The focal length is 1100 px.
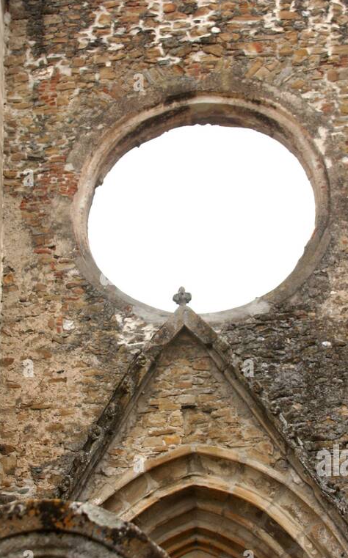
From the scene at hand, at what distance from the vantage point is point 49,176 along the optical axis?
1101 centimetres

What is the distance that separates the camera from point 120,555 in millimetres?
4936

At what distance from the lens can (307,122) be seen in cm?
1104

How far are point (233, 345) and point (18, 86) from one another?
3.74 meters

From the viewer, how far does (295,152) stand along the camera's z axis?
11.2 metres

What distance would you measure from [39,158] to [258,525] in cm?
434

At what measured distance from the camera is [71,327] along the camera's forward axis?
10.2 m

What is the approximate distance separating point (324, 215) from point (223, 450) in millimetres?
2750

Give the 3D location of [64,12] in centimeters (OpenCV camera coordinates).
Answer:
(-119, -288, 1192)

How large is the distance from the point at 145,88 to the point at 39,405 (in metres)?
3.58

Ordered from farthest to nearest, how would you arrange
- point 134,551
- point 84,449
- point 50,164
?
point 50,164 > point 84,449 > point 134,551

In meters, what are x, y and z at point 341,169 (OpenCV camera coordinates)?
(1.63, -1.06, 10.78)

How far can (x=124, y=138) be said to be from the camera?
11.3m

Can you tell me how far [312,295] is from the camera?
10201 millimetres

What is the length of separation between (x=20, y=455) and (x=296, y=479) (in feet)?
7.95

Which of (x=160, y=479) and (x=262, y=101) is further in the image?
(x=262, y=101)

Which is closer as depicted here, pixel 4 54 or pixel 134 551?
pixel 134 551

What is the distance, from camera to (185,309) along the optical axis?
951 cm

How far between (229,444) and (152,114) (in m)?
3.79

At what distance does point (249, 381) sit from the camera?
9.18 metres

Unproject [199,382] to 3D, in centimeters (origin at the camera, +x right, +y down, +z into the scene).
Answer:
(22, 88, 937)

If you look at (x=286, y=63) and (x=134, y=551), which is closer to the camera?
(x=134, y=551)

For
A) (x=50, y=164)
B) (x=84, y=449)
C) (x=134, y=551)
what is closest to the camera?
(x=134, y=551)
